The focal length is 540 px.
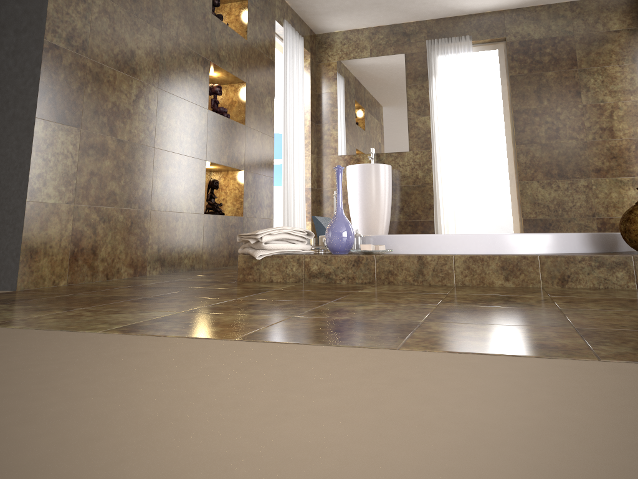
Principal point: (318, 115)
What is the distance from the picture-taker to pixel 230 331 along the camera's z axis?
1.18 metres

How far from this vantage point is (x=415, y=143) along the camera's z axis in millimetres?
5630

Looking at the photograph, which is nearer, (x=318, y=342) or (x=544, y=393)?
(x=544, y=393)

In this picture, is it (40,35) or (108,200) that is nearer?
(40,35)

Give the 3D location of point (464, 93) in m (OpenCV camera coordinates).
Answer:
(1.50, -0.22, 5.55)

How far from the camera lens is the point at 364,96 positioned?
591 cm

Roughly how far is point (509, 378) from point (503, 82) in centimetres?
511

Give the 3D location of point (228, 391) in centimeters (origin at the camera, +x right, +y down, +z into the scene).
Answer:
(-12, 37, 73)

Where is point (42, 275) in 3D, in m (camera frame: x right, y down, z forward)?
(-1.18, 0.68, 2.29)

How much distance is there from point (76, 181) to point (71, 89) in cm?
43

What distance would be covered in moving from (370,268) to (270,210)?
2.36 m

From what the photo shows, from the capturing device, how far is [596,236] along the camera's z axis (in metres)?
2.43

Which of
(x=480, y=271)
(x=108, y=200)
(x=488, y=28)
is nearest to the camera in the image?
(x=480, y=271)

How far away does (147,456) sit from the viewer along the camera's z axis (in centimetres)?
51

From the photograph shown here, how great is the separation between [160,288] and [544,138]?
4.18 meters

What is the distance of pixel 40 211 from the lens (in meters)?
2.30

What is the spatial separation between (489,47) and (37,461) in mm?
5684

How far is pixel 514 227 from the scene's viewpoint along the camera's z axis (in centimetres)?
525

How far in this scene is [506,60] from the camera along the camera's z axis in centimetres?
563

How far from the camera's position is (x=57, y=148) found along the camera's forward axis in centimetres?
242

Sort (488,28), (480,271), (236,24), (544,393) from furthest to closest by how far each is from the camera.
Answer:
(488,28) > (236,24) > (480,271) > (544,393)

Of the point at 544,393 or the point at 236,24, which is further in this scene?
the point at 236,24

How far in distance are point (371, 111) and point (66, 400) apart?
524 cm
